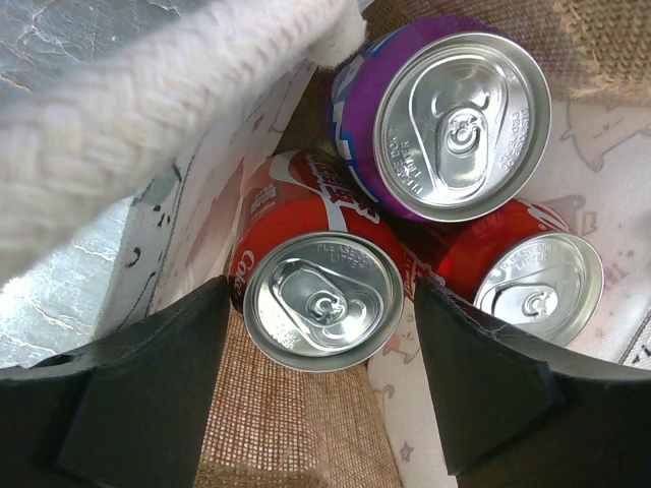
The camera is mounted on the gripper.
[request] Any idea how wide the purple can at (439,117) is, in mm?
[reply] I'd estimate 59 mm.
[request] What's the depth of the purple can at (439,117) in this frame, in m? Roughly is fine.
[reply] Maybe 0.11 m.
